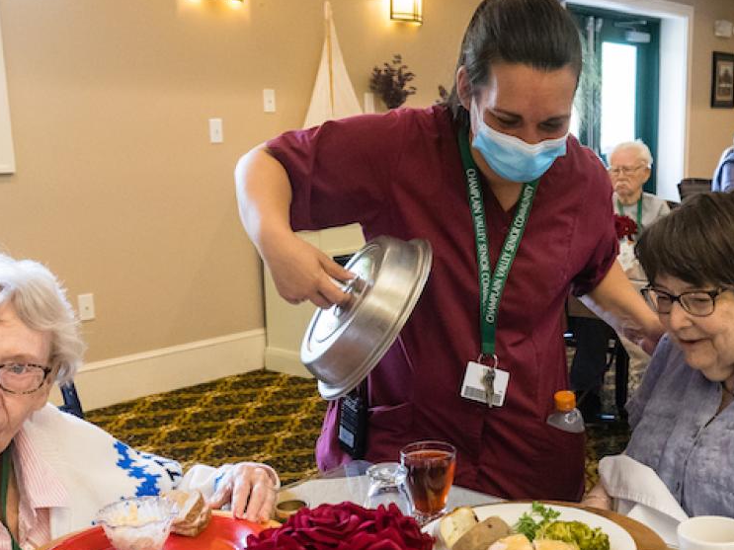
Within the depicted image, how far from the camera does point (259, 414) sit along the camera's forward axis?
14.8ft

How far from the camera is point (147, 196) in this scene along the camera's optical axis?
4.92m

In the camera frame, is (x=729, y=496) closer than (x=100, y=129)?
Yes

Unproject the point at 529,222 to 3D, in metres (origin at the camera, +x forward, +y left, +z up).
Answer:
(1.67, -0.29, 0.09)

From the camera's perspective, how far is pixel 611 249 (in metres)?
1.80

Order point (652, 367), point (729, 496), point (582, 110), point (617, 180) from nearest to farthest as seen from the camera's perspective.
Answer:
point (729, 496)
point (652, 367)
point (617, 180)
point (582, 110)

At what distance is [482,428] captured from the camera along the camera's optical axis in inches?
63.4

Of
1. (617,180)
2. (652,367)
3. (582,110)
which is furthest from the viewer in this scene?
(582,110)

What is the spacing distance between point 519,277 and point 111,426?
10.5 ft

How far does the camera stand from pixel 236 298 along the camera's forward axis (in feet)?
17.5

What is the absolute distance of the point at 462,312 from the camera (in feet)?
5.29

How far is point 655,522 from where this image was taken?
1.28 m

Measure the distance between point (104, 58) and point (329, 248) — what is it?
1.38 meters

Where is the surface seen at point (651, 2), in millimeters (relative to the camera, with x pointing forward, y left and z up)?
(7772, -2405, 2316)

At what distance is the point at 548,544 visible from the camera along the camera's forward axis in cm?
111

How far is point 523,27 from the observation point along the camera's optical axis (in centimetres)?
146

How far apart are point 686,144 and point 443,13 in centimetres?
343

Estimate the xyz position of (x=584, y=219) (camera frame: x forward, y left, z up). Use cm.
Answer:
(172, -41, 11)

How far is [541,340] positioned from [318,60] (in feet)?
13.4

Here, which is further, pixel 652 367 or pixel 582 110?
pixel 582 110

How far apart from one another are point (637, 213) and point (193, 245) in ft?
7.62

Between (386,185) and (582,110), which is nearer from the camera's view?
(386,185)

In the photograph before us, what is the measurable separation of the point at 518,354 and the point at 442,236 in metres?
0.25
